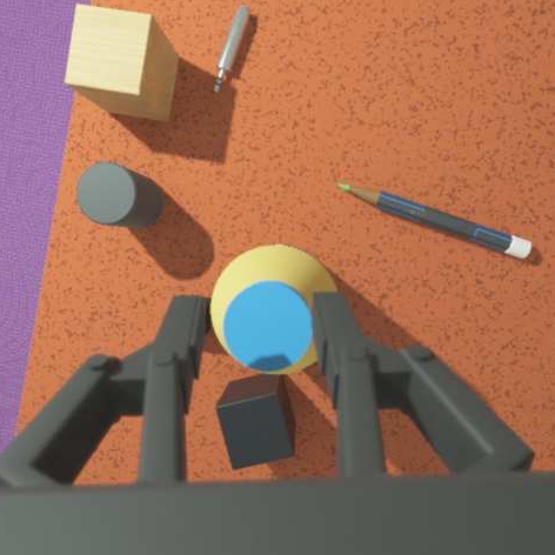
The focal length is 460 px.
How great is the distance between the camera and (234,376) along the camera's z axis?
11.69 inches

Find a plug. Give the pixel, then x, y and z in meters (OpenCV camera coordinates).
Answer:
[232,44], at (-0.027, -0.140, 0.274)

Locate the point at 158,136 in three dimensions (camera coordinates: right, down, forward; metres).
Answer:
(-0.076, -0.089, 0.289)

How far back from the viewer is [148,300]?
29.7 centimetres

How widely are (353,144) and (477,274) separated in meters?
0.11

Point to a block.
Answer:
(256, 420)

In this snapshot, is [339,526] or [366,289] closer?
[339,526]

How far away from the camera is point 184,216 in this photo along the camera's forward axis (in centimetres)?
29.2

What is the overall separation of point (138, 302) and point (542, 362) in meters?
0.25

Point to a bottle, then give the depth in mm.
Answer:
(269,308), 154 mm

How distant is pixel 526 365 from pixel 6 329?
3.162ft

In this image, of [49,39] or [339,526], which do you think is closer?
[339,526]

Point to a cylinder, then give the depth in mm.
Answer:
(119, 196), 243 mm

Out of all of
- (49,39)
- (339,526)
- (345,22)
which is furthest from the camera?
(49,39)

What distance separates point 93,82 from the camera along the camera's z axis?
0.775 feet

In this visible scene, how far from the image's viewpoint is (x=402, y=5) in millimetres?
276

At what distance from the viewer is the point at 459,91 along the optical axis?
0.910 feet

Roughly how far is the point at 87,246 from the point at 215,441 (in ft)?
0.50

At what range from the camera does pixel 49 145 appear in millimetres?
903

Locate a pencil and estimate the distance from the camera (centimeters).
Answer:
[443, 221], 27.3 centimeters

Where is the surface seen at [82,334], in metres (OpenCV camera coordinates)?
(-0.129, 0.038, 0.301)

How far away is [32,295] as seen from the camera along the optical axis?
3.038 ft
